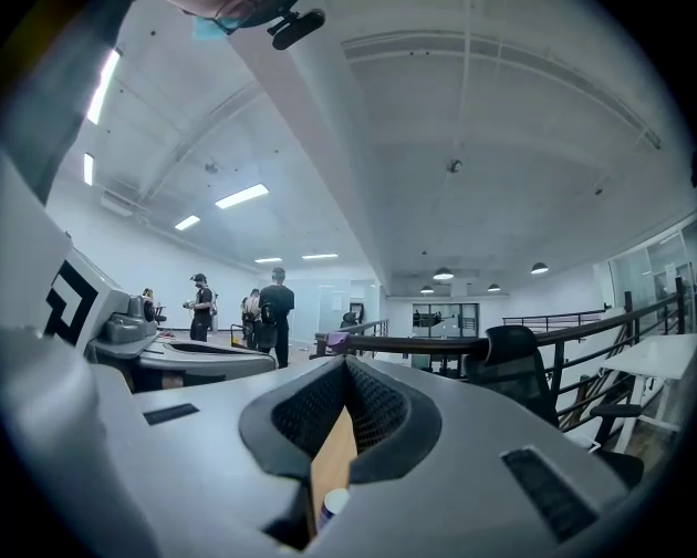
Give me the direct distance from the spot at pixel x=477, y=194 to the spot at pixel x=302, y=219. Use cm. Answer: 390.3 centimeters.
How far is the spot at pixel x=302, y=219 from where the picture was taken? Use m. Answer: 3.985 meters.
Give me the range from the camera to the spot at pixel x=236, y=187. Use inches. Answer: 115.5 inches.
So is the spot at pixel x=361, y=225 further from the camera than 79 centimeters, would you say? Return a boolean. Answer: True
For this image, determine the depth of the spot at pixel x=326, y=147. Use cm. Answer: 95.0 centimeters.
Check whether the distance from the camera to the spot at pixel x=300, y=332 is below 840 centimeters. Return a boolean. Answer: True
